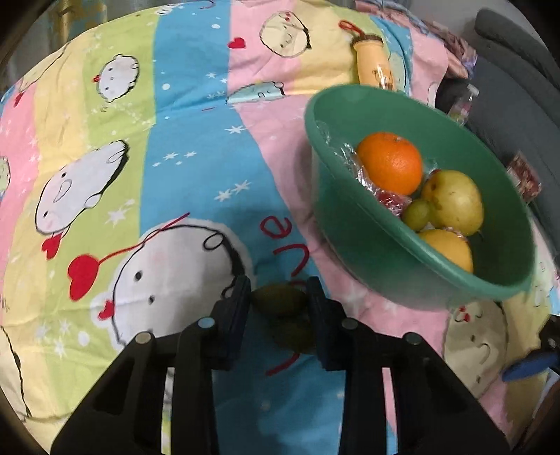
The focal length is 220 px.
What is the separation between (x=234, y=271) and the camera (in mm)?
132

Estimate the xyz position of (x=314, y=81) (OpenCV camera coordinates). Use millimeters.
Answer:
(61, -271, 324)

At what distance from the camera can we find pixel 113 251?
0.425 ft

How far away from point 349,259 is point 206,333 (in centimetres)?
8.5

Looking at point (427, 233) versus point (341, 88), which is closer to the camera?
point (427, 233)

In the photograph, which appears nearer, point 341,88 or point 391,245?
point 391,245

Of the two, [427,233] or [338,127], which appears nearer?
[427,233]

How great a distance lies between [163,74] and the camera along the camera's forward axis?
0.740 feet

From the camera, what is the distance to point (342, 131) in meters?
0.167

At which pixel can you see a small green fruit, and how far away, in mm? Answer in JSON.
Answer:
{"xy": [415, 213], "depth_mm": 119}

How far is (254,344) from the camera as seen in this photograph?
0.109 m

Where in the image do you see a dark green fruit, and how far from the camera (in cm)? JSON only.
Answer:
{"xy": [279, 300], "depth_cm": 10.7}

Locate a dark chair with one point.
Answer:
[515,87]

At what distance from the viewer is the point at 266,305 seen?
108mm

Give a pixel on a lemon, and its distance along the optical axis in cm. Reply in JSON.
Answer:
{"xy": [452, 250], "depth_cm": 9.6}

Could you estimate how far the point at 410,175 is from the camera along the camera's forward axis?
14.7 centimetres

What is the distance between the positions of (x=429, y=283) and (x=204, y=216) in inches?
5.87

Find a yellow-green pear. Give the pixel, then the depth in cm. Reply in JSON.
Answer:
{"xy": [453, 202], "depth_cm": 12.8}

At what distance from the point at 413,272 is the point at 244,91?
34.6 centimetres

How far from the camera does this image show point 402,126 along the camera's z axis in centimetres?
18.4

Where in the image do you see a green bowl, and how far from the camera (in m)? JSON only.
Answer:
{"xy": [417, 259], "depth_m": 0.070}

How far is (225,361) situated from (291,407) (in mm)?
61

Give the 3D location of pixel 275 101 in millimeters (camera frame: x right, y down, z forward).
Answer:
(-8, -190, 280)
